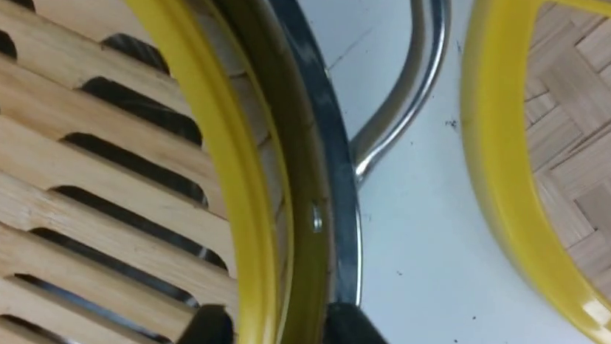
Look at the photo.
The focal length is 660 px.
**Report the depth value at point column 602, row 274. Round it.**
23 centimeters

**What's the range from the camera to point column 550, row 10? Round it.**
23 centimeters

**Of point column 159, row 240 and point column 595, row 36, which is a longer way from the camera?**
point column 595, row 36

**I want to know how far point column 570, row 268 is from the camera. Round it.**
23 centimeters

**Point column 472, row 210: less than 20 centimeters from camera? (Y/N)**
N

